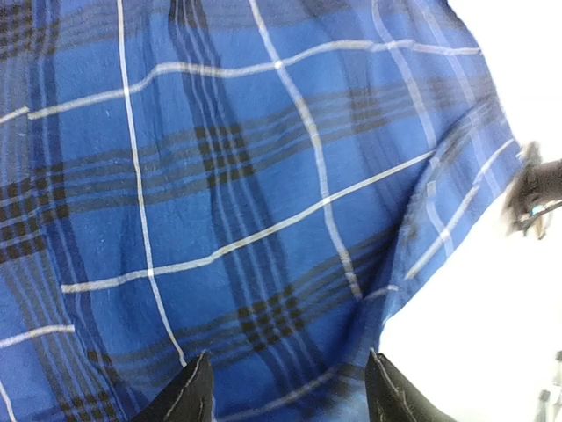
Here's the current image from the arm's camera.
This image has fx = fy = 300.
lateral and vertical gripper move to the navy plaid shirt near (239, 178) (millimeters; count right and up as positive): -29, +35
